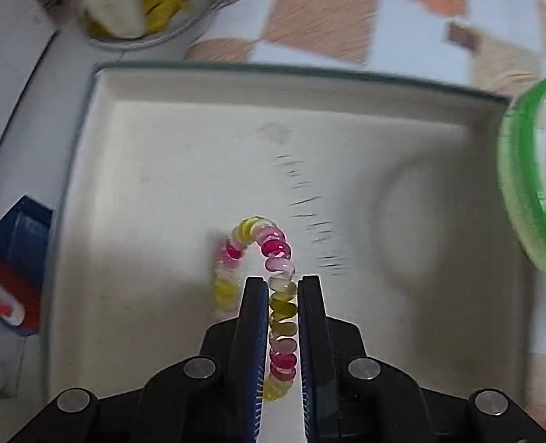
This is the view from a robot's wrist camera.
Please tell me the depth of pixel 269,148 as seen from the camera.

It's roughly 0.203 m from the lens.

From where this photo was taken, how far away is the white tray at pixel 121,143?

That's 0.205 m.

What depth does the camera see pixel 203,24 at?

The depth is 0.240 m.

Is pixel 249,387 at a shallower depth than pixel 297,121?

yes

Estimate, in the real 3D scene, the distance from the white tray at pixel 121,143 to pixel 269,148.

About 0.080 m, straight-line.

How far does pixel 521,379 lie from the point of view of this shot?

Roughly 0.153 m.

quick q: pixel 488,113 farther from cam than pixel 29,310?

no

